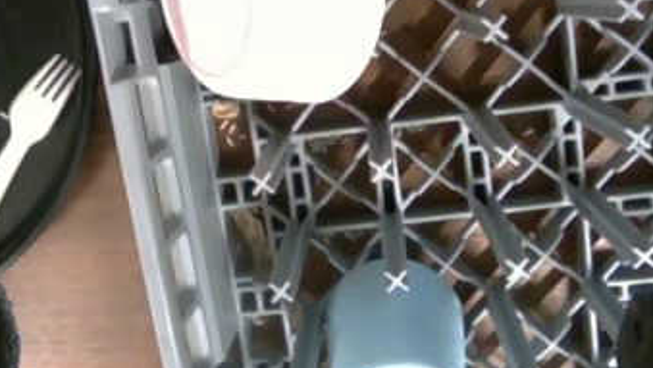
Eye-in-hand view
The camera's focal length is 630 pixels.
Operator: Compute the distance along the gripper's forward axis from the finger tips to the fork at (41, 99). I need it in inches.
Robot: 10.3in.
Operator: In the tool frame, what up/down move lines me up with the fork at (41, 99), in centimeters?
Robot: Down 8.7cm.
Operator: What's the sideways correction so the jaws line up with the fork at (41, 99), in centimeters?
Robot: Left 16.0cm.
